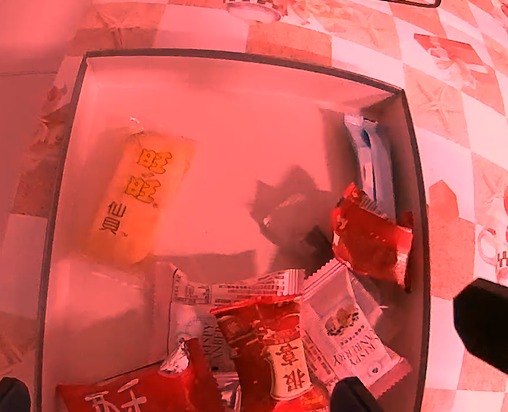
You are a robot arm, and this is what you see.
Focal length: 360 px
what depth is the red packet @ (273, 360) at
15.5 cm.
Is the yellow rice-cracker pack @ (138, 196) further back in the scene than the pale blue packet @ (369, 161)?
No.
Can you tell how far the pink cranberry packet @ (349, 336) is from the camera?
17.7 cm.
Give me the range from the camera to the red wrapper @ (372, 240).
19.5 cm.
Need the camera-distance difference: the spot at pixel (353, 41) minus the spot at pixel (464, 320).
18.2 cm.
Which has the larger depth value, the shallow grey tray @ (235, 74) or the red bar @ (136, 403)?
The shallow grey tray.
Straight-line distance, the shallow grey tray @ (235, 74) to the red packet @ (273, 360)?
17.2 cm.
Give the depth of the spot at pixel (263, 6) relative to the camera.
27.1 cm.
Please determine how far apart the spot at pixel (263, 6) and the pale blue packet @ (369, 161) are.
15.6 cm.
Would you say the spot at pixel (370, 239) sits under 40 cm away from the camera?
Yes.
